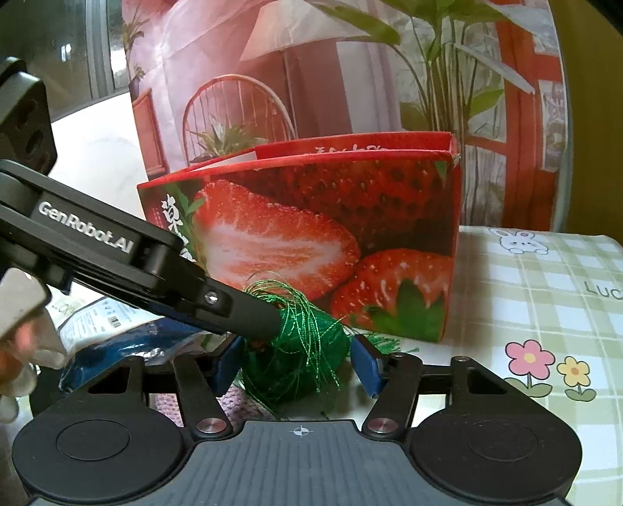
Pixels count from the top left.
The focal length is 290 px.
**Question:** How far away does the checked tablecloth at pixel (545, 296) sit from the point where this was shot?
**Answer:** 19.3 centimetres.

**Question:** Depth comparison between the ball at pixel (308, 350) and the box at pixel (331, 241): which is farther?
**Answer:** The box.

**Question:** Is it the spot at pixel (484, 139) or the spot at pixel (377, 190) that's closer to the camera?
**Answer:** The spot at pixel (377, 190).

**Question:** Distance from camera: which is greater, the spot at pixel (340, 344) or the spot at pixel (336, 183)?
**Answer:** The spot at pixel (336, 183).

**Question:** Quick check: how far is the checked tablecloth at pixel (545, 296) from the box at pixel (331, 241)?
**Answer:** 20.9 centimetres.

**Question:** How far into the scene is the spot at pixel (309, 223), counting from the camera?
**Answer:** 18.9 centimetres.

